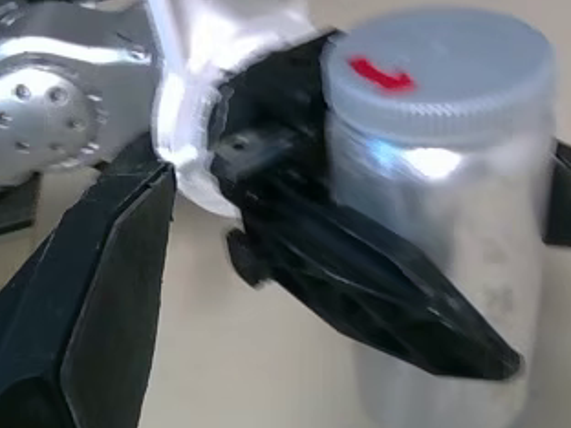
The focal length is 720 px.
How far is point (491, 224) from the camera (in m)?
0.164
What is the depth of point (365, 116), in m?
0.159
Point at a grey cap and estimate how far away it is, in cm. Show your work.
Position in the image: (423, 74)
Edges: (324, 84), (552, 66)
Size in pixels = sqrt((552 - 324)^2 + (84 - 66)^2) = 229 px
Real size: about 5.2 cm
Distance from the camera = focal length * real size / size in pixels = 720 * 5.2 / 229 = 16.3 cm
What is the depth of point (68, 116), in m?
0.274
